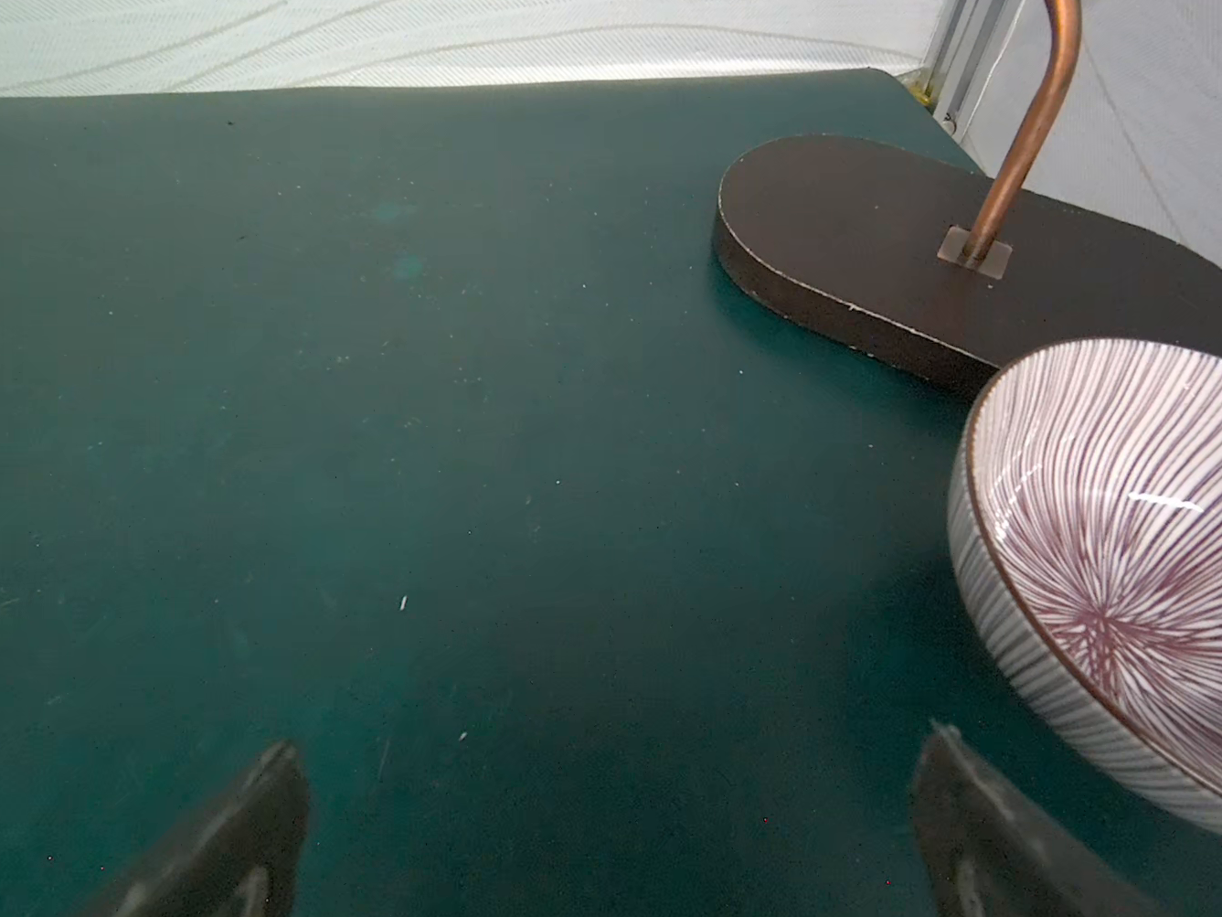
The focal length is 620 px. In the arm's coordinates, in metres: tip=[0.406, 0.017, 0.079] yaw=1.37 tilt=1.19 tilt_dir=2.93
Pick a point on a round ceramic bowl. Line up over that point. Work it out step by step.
Round ceramic bowl: at (1188, 571)
Where the gripper would land: (595, 857)
Gap right in the image ≈ 0.163 m
Gap up in the image ≈ 0.062 m
Image right, in the arm's axes = (cos(yaw), sin(yaw)) = (cos(1.37), sin(1.37)) = (0.199, 0.980)
Image up, in the arm's axes = (-sin(yaw), cos(yaw)) = (-0.980, 0.199)
Move = gap right × image right + gap up × image up = 0.163 × (0.199, 0.980) + 0.062 × (-0.980, 0.199) = (-0.028, 0.172) m
Goal = tip + move = (0.406, 0.017) + (-0.028, 0.172) = (0.378, 0.189) m
Distance to move = √((-0.028)² + 0.172²) = 0.174 m
Lined up before moving (within 0.02 m)? 0.174 ≥ 0.02, so no
